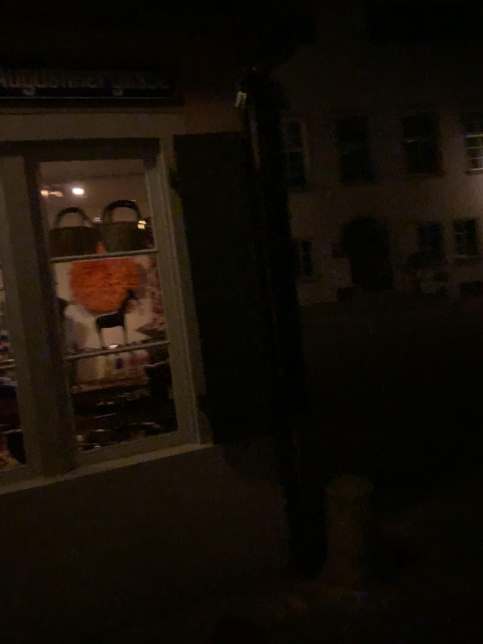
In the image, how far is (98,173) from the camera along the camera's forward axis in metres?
3.93

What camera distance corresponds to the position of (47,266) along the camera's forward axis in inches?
98.6

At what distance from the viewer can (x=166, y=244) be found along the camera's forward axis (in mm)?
2670

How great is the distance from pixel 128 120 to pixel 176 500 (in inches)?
73.4

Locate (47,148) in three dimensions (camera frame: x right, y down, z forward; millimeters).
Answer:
(-892, -771, 2486)

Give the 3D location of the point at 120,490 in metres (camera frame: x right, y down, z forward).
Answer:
(-0.57, 0.84, 2.56)

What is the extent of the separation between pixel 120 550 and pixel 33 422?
0.74 m

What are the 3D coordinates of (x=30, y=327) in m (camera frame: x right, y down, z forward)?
(-0.98, 0.06, 2.50)

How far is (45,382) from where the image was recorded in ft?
8.30

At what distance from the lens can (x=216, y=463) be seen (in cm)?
271

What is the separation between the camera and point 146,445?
2.73 m

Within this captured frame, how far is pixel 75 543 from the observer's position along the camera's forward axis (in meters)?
2.49

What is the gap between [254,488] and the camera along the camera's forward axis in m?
2.77

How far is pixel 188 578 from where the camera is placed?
8.82 ft
